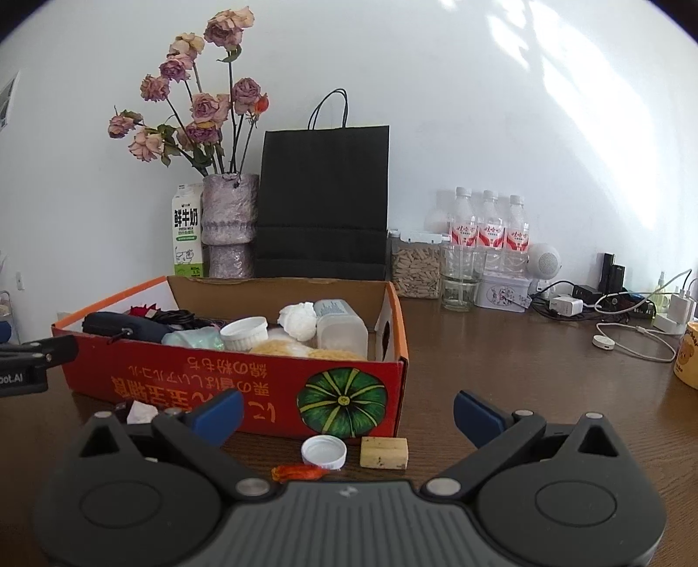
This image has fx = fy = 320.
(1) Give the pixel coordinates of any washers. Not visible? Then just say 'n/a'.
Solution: n/a
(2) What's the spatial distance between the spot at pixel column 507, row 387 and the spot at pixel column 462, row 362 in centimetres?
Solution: 6.9 centimetres
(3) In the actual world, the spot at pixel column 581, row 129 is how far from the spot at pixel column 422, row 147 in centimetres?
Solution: 42.4 centimetres
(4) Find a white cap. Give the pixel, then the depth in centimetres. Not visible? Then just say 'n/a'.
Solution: column 324, row 452, 20.2 centimetres
